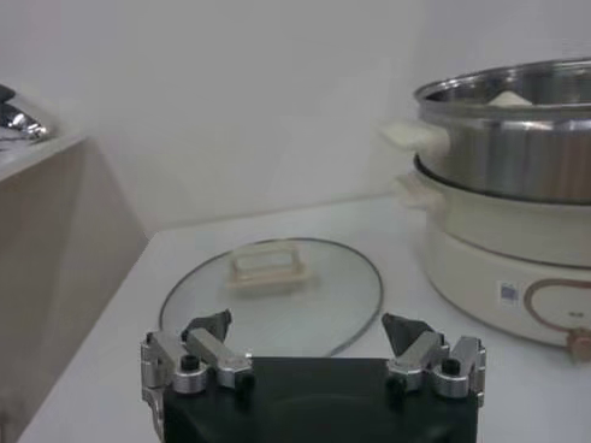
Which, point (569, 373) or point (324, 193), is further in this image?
point (324, 193)

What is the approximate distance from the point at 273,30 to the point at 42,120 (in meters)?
0.39

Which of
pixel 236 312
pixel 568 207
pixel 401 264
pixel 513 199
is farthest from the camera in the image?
pixel 401 264

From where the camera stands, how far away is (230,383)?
14.6 cm

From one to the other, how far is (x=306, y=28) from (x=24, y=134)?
466mm

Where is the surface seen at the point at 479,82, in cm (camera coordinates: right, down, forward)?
(22.4, -16.9, 47.9)

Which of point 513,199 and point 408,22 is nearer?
point 513,199

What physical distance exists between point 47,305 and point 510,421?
0.86m

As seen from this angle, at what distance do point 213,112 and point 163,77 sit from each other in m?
0.10

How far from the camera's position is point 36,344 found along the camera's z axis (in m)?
0.86

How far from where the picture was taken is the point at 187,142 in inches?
27.04

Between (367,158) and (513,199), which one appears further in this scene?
(367,158)

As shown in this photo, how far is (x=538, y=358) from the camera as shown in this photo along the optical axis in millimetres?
350

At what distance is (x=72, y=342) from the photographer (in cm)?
86.1

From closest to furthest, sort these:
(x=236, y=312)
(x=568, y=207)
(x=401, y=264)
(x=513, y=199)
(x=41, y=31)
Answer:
1. (x=568, y=207)
2. (x=513, y=199)
3. (x=236, y=312)
4. (x=401, y=264)
5. (x=41, y=31)

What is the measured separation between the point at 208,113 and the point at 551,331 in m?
0.56

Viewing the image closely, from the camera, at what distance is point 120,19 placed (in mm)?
604

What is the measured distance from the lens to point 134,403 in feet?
1.23

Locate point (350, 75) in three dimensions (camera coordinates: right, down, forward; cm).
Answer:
(9.0, -23.9, 64.7)

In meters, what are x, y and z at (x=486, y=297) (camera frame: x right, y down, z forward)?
(0.181, 0.072, 0.374)

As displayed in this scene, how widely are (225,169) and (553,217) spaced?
527mm

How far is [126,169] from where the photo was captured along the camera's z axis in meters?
0.70

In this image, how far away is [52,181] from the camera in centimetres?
70.6
